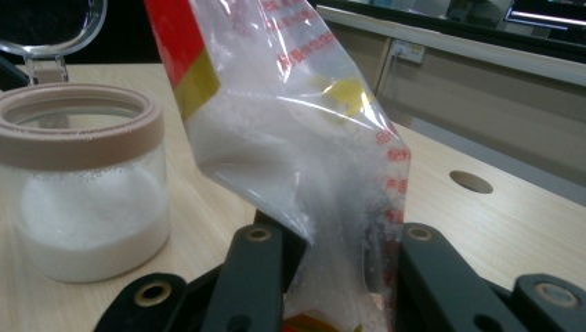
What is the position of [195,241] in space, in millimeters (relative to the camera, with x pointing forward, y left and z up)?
(211, 68, -53)

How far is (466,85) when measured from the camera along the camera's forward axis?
1.366m

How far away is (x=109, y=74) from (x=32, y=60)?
35.5 cm

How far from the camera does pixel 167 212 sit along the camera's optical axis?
209 millimetres

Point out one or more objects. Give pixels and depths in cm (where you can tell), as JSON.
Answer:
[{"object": "jar", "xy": [89, 180], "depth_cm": 14.3}, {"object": "bag", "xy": [297, 139]}]

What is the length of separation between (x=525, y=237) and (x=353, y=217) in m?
0.306

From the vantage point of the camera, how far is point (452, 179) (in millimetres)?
374

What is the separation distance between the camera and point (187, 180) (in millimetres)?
274

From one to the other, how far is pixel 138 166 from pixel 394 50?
1.633 m

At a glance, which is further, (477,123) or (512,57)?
(477,123)

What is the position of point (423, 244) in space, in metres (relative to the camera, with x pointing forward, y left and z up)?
(0.071, -0.031, -0.019)

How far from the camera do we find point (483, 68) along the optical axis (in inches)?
51.45

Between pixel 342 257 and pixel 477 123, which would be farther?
pixel 477 123

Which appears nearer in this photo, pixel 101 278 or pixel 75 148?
pixel 75 148

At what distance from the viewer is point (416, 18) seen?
4.801ft

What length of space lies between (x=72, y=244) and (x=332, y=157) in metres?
0.158

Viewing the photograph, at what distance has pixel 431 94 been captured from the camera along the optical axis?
1486 millimetres

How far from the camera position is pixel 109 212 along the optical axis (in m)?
0.157
